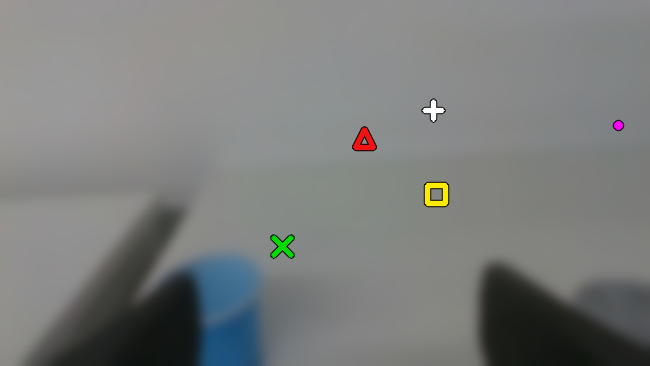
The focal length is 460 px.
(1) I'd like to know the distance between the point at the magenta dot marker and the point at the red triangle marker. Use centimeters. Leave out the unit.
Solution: 34.0
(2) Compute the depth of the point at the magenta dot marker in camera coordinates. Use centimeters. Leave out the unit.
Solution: 62.0
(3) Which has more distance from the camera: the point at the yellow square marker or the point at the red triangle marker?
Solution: point at the red triangle marker
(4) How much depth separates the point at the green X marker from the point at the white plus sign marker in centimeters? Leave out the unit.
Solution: 14.1
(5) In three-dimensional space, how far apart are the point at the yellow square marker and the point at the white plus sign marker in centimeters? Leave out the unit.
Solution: 12.9
